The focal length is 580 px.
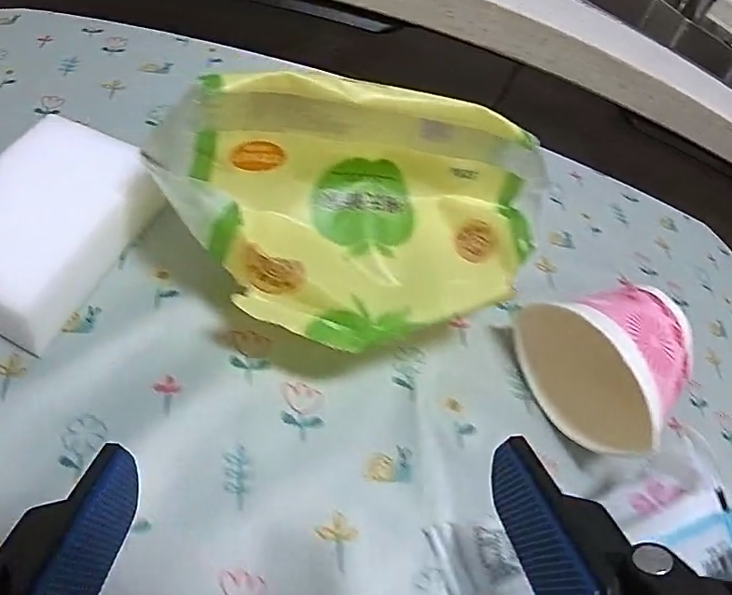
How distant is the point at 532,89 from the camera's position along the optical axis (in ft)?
1.495

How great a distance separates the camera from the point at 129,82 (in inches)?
12.26

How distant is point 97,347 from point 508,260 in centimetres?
17.4

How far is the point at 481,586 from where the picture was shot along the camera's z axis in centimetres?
19.5

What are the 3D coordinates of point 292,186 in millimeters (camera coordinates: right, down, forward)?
(-30, -45, 230)

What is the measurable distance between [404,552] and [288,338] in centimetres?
9.8

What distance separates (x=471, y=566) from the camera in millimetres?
199

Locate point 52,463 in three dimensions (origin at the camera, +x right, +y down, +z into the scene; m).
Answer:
(-0.107, 0.059, 0.172)

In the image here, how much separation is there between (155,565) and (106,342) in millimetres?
89

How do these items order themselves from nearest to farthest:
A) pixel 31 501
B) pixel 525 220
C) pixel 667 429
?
pixel 31 501 → pixel 525 220 → pixel 667 429

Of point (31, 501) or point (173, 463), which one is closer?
point (31, 501)

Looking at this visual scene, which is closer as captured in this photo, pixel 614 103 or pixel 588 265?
pixel 588 265

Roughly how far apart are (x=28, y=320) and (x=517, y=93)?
1.380 feet

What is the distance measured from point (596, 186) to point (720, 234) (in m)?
0.313

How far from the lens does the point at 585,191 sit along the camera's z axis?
1.261 ft

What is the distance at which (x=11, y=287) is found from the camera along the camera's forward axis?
17.6 cm

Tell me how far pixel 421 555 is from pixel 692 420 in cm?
18.9

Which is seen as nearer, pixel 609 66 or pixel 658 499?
pixel 658 499

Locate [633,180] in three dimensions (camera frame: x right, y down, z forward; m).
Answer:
(0.270, -0.115, 0.524)

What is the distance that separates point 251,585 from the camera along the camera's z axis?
6.76 inches

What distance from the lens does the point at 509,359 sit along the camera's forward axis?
0.879ft

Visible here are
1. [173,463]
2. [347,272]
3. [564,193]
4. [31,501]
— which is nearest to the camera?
[31,501]

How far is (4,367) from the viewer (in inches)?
7.32
